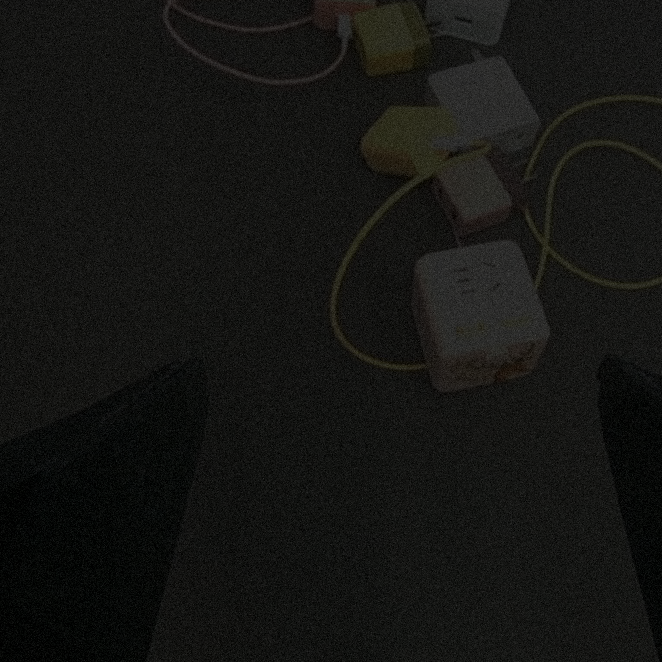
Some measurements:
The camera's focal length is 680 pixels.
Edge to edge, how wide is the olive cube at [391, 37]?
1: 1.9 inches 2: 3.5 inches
1
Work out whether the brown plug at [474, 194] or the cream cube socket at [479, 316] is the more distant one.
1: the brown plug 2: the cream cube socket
1
